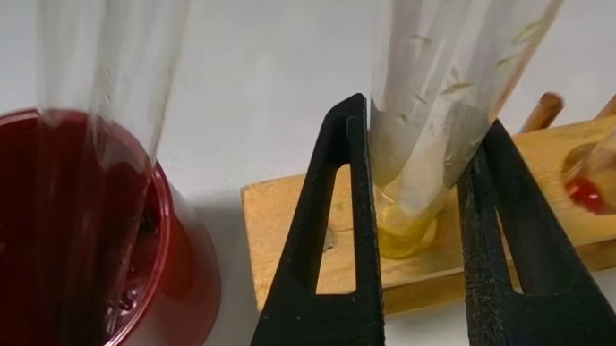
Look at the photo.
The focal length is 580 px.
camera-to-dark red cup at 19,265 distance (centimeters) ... 20.8
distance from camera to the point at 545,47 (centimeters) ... 27.2
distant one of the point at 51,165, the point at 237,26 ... point at 237,26
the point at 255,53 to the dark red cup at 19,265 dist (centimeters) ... 13.9
